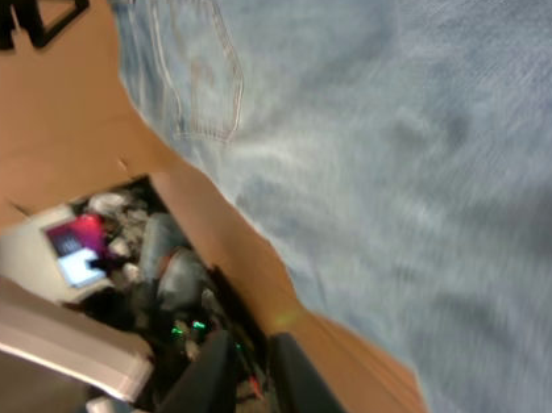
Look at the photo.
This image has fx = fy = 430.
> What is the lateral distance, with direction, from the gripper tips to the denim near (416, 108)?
Right by 6.7 cm
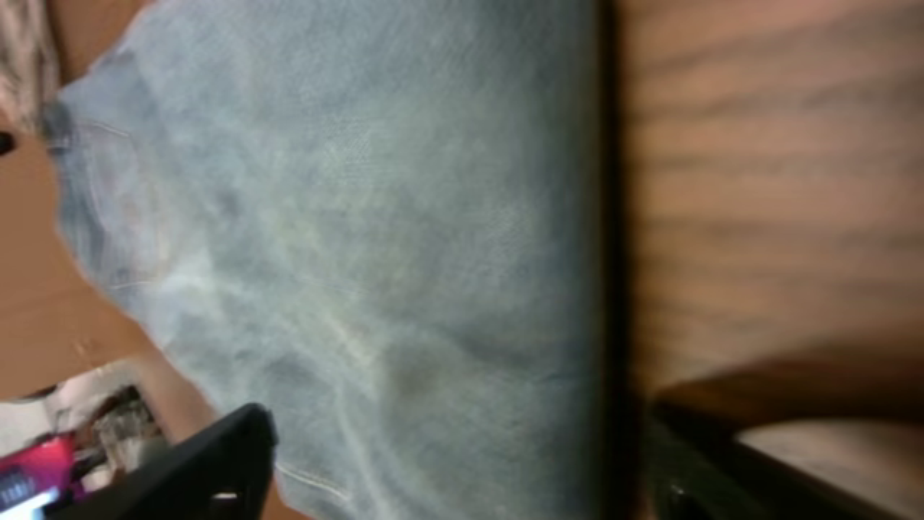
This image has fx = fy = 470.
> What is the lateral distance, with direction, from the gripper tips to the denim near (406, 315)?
Left by 1.3 cm
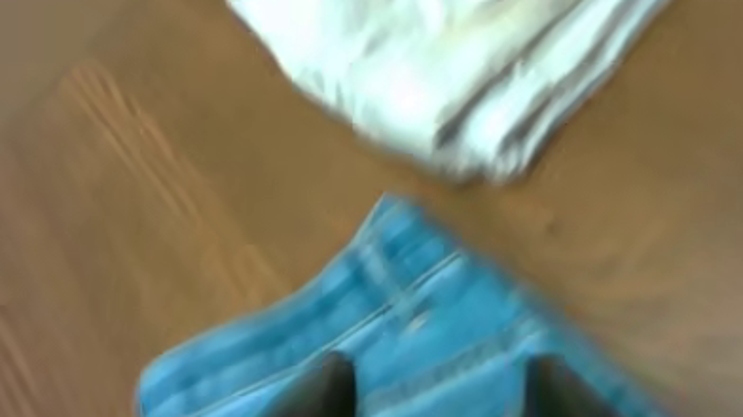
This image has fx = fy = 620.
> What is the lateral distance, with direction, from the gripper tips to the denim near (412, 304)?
Left by 1.3 cm
